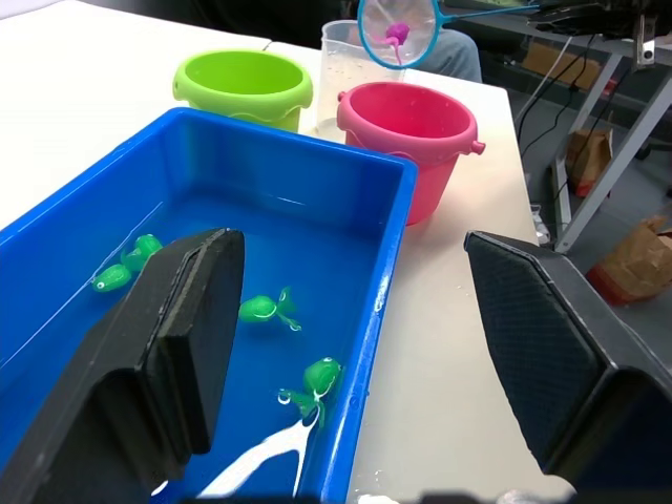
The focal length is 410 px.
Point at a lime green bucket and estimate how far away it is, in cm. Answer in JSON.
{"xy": [257, 86], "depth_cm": 36.5}
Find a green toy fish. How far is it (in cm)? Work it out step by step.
Pixel: (259, 309)
Endpoints: (247, 322), (294, 308)
Size in pixels = √((294 - 247)² + (322 - 308)²) = 49 px
Actual size ≈ 2.9 cm
Depth = focal length · actual size / size in pixels = 410 · 2.9 / 49 = 24.3 cm
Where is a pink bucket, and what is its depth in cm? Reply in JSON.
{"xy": [410, 121], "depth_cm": 35.0}
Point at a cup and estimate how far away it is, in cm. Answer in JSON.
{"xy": [337, 53], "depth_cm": 35.4}
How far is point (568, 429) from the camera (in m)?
0.061
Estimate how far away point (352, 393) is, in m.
0.141
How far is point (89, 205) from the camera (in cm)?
22.3
